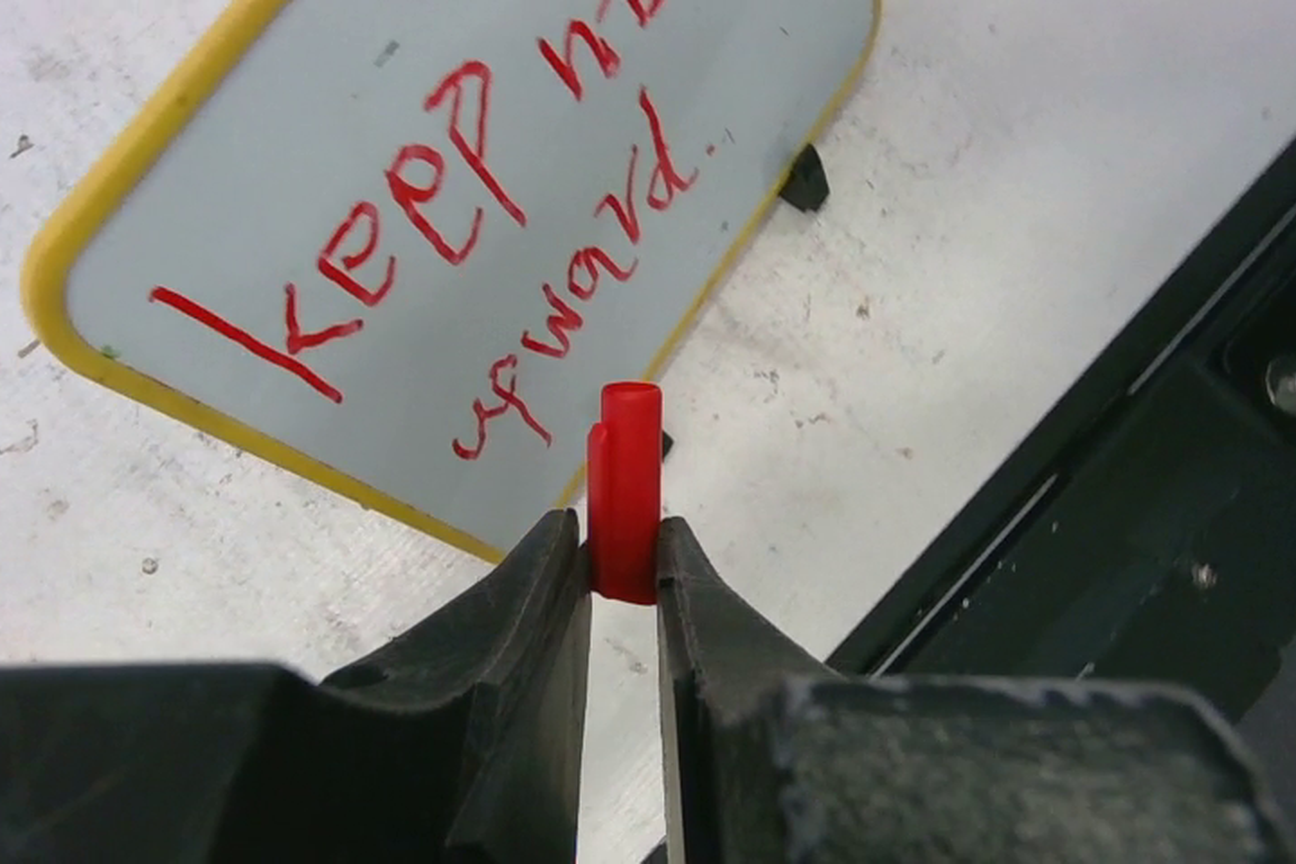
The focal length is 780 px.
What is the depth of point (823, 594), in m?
0.352
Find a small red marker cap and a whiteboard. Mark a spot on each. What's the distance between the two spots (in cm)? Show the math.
Small red marker cap: pixel (625, 436), depth ≈ 13.5 cm
Whiteboard: pixel (398, 234), depth ≈ 20.1 cm
Gap in the image plane ≈ 8.0 cm
Depth gap = 20.1 - 13.5 = 6.6 cm
Distance = √(gap in the image plane² + depth gap²) = √(8.0² + 6.6²) = 10.4 cm
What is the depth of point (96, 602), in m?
0.324
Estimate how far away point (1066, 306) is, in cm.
37.9
